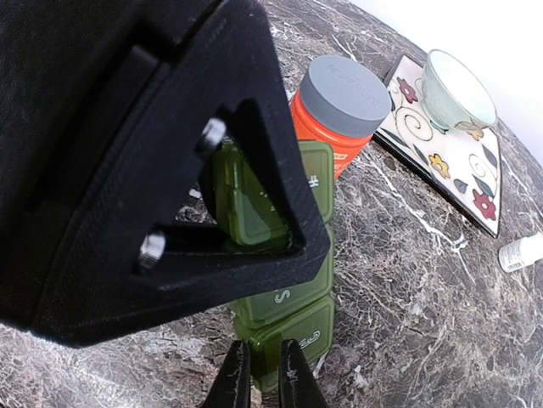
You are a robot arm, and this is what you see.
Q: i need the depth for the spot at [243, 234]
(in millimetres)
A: Estimated at 79 millimetres.
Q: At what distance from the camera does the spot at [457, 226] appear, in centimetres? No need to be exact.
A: Around 27 centimetres.
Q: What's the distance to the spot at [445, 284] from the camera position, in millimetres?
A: It's about 235 millimetres away.
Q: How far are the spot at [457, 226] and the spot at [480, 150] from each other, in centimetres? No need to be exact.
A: Around 15 centimetres.
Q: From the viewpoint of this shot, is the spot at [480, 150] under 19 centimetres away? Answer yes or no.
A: no
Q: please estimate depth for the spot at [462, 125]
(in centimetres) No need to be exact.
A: I'd say 27 centimetres.
